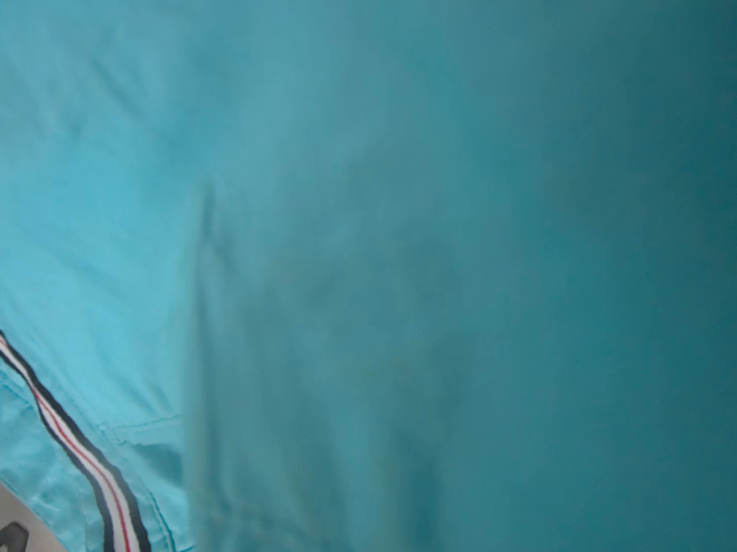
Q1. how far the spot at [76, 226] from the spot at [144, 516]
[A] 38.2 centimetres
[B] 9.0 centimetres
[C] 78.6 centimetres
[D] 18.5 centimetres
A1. B

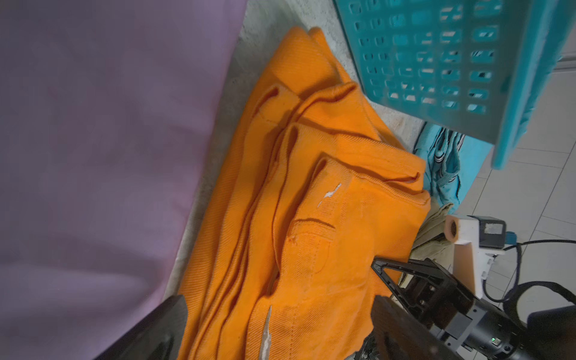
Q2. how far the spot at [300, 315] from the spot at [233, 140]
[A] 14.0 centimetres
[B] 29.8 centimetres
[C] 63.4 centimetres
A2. A

